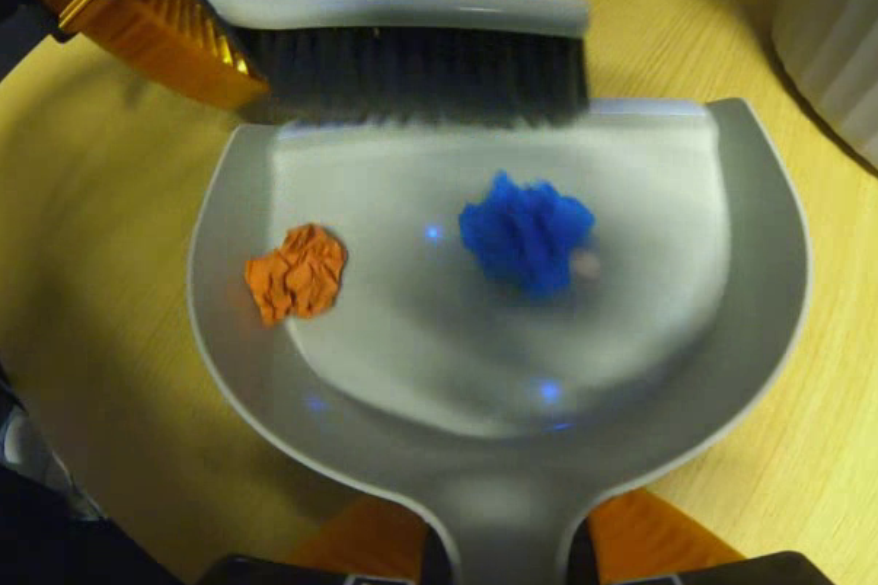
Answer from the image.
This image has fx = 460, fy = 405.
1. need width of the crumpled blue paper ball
From the image, the width of the crumpled blue paper ball is estimated at 4.2 centimetres.
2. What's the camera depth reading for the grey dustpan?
From where the picture was taken, the grey dustpan is about 14.5 centimetres away.
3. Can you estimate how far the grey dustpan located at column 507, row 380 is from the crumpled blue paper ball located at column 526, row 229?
Straight-line distance, the crumpled blue paper ball to the grey dustpan: 5.7 centimetres.
